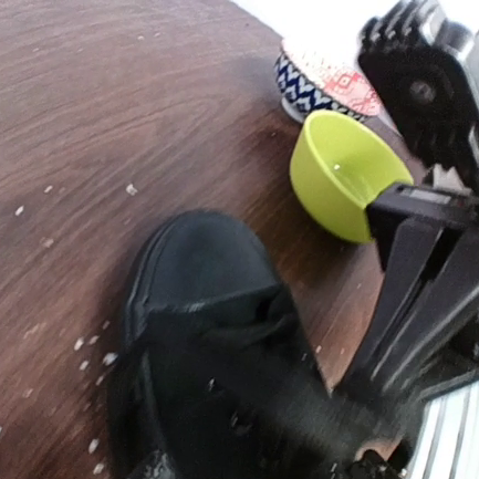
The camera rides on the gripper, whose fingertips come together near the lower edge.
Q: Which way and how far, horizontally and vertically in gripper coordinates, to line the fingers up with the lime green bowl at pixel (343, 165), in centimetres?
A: Right: 6.7 centimetres; up: 4.8 centimetres.
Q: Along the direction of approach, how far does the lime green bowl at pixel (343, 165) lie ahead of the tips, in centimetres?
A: 25.3 centimetres.
